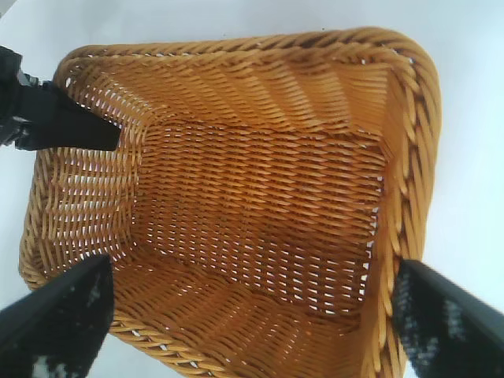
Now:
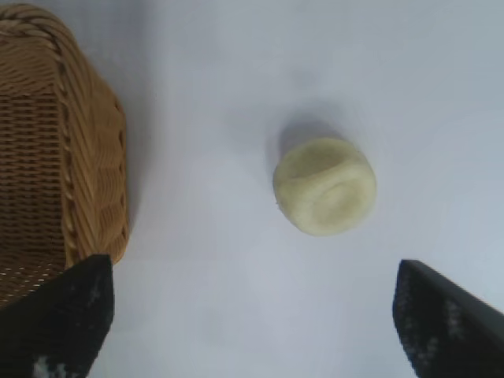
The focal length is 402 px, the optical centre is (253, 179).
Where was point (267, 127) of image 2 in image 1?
out of view
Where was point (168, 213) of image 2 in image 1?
hidden
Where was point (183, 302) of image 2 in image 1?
out of view
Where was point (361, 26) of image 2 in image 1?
out of view
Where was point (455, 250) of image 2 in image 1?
out of view
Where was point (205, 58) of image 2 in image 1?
out of view
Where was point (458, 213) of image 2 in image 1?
out of view
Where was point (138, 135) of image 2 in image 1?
hidden
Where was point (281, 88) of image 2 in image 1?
out of view
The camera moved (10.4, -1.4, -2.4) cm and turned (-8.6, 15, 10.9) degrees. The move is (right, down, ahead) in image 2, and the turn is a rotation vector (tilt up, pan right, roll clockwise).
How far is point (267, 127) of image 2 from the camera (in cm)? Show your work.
Match in image 1: out of view, so can't triangulate
Estimated depth: about 26.7 cm
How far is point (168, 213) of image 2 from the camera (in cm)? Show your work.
Match in image 1: hidden, so can't triangulate
Estimated depth: about 29.4 cm
